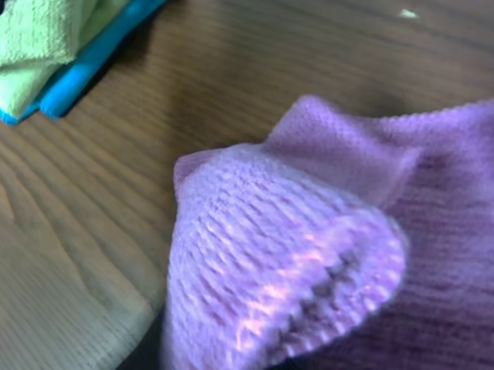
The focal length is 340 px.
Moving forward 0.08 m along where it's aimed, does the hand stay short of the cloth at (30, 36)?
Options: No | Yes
Yes
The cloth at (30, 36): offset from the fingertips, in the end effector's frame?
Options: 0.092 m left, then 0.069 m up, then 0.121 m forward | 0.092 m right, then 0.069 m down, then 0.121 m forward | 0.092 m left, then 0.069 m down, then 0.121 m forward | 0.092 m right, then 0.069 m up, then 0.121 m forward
0.092 m left, then 0.069 m up, then 0.121 m forward
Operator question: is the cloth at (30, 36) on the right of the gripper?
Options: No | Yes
No
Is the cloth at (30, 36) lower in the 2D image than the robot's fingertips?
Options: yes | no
no
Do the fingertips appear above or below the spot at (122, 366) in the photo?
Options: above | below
above
